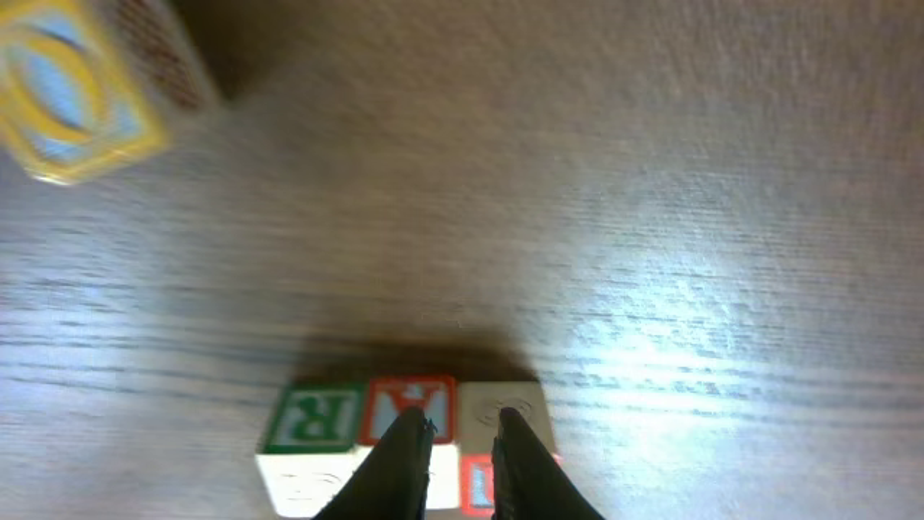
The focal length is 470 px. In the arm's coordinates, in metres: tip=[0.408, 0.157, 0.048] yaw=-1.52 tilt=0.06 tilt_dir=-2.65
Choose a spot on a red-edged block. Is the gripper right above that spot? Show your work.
Red-edged block: at (422, 390)
Where the gripper would land: (454, 283)
Gap right in the picture: about -0.011 m
Gap up in the picture: about -0.036 m
Picture right, in the arm's axes = (cos(yaw), sin(yaw)) = (cos(-1.52), sin(-1.52)) = (0.051, -0.999)
Picture up, in the arm's axes = (-sin(yaw), cos(yaw)) = (0.999, 0.051)
Move = gap right * picture right + gap up * picture up = -0.011 * (0.051, -0.999) + (-0.036) * (0.999, 0.051) = (-0.037, 0.009) m
Target = tip + move = (0.408, 0.157) + (-0.037, 0.009) = (0.371, 0.166) m
Distance to move = sqrt((-0.037)^2 + 0.009^2) = 0.038 m
Lined up (within 0.02 m)? 0.038 >= 0.02, so no
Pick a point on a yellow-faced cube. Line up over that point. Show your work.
Yellow-faced cube: at (107, 88)
Where the gripper would land: (454, 283)
Gap right in the picture: about -0.068 m
Gap up in the picture: about 0.063 m
Picture right, in the arm's axes = (cos(yaw), sin(yaw)) = (cos(-1.52), sin(-1.52)) = (0.051, -0.999)
Picture up, in the arm's axes = (-sin(yaw), cos(yaw)) = (0.999, 0.051)
Move = gap right * picture right + gap up * picture up = -0.068 * (0.051, -0.999) + 0.063 * (0.999, 0.051) = (0.059, 0.071) m
Target = tip + move = (0.408, 0.157) + (0.059, 0.071) = (0.467, 0.228) m
Distance to move = sqrt(0.059^2 + 0.071^2) = 0.092 m
Lined up before moving (within 0.02 m)? 0.092 >= 0.02, so no
